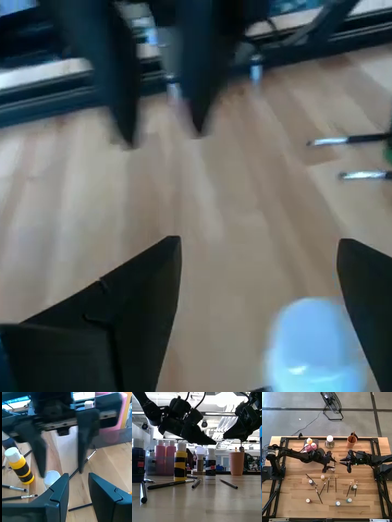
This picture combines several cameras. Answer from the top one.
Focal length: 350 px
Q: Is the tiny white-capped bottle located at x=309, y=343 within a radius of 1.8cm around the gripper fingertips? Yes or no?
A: No
